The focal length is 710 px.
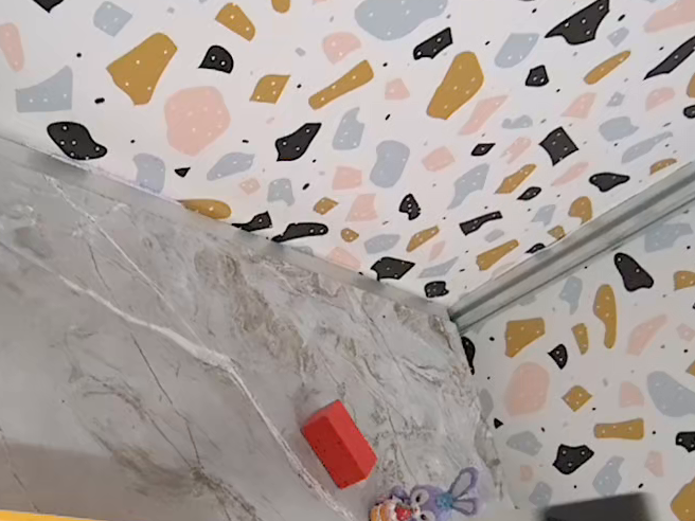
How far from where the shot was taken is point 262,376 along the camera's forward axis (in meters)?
0.548

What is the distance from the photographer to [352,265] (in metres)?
0.777

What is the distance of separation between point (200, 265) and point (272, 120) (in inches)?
4.56

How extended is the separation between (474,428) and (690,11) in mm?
385

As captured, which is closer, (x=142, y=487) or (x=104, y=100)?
(x=142, y=487)

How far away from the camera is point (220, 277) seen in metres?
0.568

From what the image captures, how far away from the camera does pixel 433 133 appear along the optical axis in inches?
25.83

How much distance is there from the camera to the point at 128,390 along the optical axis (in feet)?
1.424

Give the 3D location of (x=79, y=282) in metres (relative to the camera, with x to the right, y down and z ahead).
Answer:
(-0.174, 0.012, 0.448)

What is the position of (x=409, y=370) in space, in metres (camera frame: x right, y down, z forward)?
(0.058, 0.107, 0.739)

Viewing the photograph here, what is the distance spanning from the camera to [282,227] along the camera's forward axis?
682 millimetres

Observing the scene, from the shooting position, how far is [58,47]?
45.6cm

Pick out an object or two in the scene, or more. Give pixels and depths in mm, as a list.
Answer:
- small red block (337, 444): 546 mm

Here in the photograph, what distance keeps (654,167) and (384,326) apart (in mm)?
310

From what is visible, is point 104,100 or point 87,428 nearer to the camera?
point 87,428

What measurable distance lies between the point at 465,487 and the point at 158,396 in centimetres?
25.7

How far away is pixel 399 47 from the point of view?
0.566m

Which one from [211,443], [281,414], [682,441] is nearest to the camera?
[211,443]
